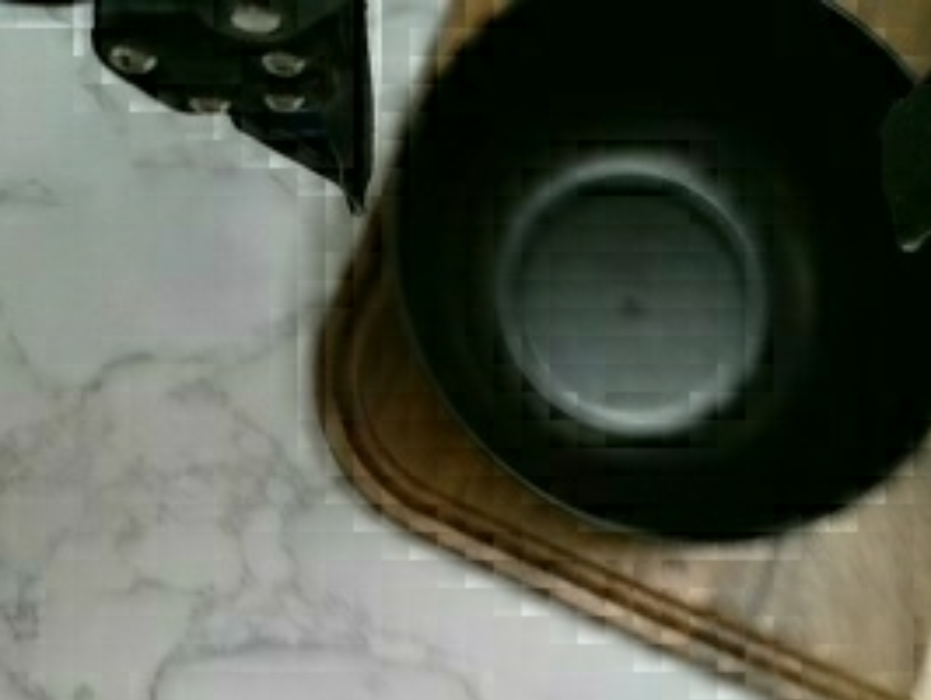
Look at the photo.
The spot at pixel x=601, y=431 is 17 millimeters above the countertop.
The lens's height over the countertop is 370 millimeters.
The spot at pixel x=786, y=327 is 20 millimeters above the countertop.
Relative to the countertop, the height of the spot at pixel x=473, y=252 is 32 millimeters.
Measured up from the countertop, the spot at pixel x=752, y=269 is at 16 millimeters.
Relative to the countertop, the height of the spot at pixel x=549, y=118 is 37 millimeters.
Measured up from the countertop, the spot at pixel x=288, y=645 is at 0 millimeters.
